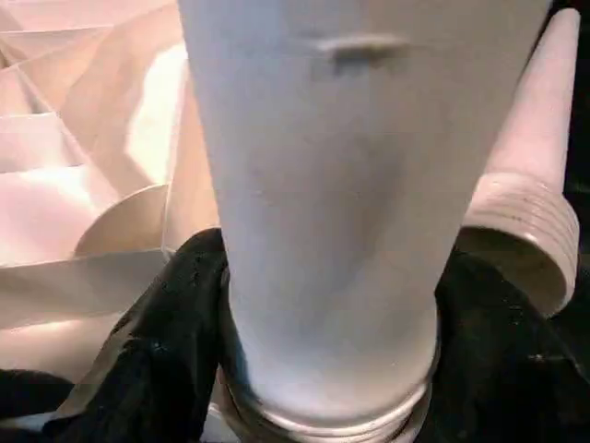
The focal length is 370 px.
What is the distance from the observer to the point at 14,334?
17.7 cm

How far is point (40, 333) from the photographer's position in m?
0.177

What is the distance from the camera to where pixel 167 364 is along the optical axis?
62 mm

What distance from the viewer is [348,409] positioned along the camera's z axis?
74mm

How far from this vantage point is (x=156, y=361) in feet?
0.200

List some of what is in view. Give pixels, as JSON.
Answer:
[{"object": "leg", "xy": [332, 184]}]

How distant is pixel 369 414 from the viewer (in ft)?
0.246

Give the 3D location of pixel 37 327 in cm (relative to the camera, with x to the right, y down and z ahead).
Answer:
(-12.8, 5.1, 18.0)

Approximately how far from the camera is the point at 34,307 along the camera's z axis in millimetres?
179

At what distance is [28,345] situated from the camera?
6.78 inches
